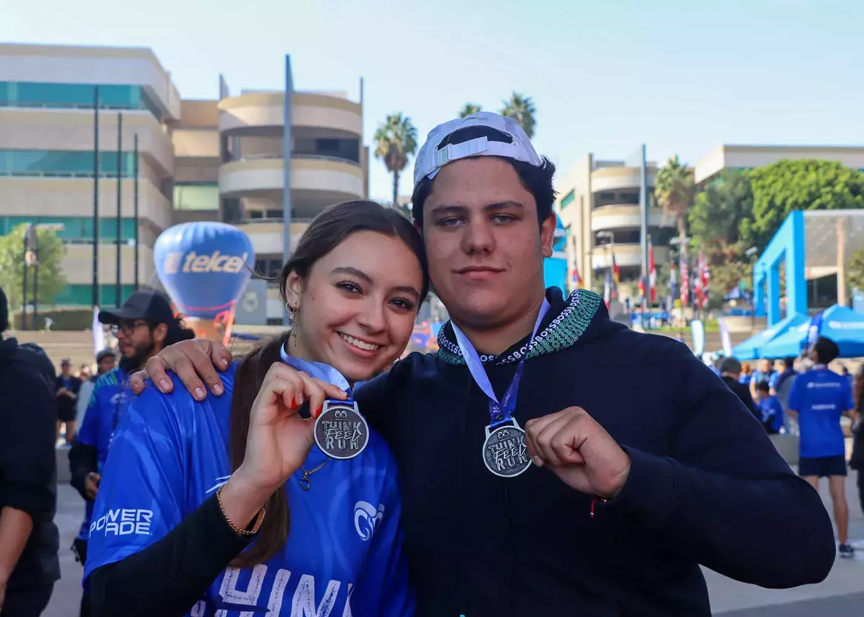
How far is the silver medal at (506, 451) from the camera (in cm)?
223.0
